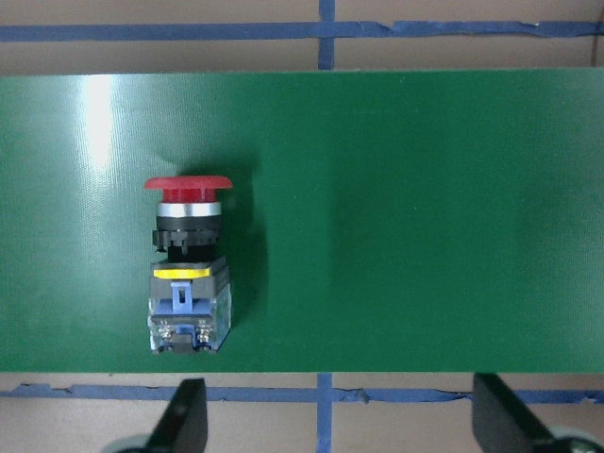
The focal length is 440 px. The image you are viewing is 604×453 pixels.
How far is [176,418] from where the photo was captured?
11.9cm

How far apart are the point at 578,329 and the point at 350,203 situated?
0.13 metres

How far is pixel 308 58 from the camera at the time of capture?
0.28 metres

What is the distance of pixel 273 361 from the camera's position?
0.732ft

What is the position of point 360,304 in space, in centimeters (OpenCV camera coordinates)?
(2.9, 3.9, 22.1)

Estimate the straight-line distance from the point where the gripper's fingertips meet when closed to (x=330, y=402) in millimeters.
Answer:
158

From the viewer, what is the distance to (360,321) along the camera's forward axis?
0.726 feet

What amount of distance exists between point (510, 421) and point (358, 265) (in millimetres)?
112

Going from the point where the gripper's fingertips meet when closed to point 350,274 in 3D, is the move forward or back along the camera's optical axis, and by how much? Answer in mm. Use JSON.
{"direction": "forward", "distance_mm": 60}

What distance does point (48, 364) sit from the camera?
227 millimetres

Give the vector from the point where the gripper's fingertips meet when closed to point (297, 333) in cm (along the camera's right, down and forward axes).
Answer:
(-1.5, -0.3, 6.2)

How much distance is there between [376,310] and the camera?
0.725 feet

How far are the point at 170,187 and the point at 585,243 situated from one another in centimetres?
20.1

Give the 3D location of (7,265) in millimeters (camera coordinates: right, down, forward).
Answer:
(-153, 20, 225)

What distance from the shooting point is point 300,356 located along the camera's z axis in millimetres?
223

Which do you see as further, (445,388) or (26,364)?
(445,388)

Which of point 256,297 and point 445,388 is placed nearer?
point 256,297

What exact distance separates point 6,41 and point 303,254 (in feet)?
0.79

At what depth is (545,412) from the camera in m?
0.30

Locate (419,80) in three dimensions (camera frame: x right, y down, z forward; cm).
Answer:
(5.5, -6.9, 20.8)

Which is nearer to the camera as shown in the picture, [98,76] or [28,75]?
[98,76]

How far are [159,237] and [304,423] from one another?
183mm

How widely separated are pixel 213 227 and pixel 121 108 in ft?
0.25

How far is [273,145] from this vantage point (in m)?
0.21

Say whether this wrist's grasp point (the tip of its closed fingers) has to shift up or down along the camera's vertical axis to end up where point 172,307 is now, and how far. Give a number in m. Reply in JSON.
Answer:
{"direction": "up", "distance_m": 0.022}
